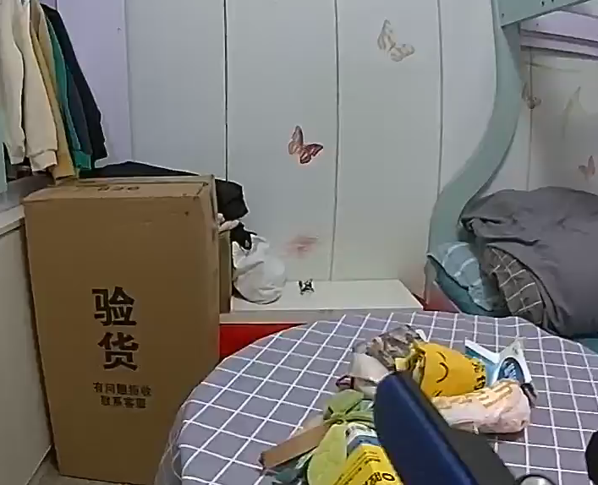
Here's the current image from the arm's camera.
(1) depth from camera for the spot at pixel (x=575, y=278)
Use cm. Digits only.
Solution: 131.4
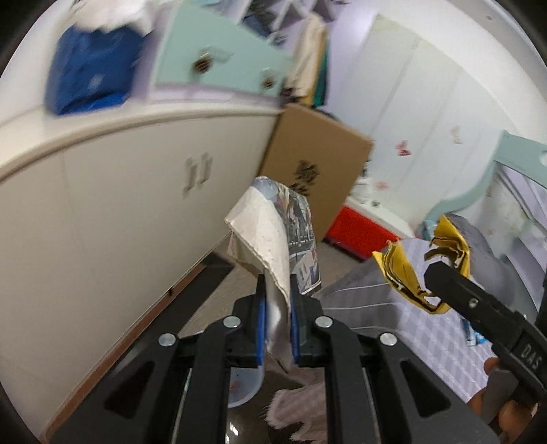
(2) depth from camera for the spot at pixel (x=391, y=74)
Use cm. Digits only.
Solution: 104.6
